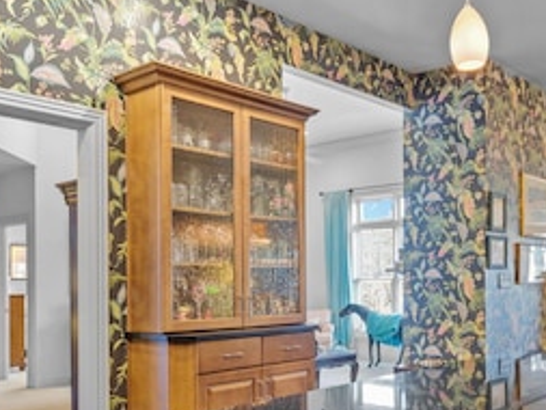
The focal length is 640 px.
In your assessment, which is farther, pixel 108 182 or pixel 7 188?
pixel 7 188

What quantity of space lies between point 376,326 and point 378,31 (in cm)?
349

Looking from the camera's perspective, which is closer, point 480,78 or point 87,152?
point 87,152

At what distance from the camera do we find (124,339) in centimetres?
327

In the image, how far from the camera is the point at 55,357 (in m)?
7.62

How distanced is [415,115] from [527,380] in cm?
361

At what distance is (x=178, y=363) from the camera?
3046mm

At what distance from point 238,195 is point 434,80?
8.09 ft

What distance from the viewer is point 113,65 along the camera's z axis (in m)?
3.41

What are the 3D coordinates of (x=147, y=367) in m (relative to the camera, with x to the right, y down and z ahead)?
(-0.59, 0.79, 3.15)

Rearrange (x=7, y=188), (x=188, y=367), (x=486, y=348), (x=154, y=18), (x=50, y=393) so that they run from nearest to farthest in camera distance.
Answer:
(x=188, y=367)
(x=154, y=18)
(x=486, y=348)
(x=50, y=393)
(x=7, y=188)

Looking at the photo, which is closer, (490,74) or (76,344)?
(76,344)

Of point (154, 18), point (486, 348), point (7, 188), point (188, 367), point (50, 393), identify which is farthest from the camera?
point (7, 188)

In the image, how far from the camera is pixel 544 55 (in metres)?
4.88

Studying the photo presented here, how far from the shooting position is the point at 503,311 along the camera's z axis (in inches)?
192

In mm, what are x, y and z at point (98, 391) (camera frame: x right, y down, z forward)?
(-824, 907, 3167)

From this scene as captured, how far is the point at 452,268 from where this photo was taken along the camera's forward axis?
482cm

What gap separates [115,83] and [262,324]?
143 centimetres

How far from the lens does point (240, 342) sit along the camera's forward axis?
3.28 m

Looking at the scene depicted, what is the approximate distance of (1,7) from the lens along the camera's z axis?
9.99ft

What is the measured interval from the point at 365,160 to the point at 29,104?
18.1ft

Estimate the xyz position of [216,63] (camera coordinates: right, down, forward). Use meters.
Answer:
(-0.30, -0.79, 3.86)

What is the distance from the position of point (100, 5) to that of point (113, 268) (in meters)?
1.29
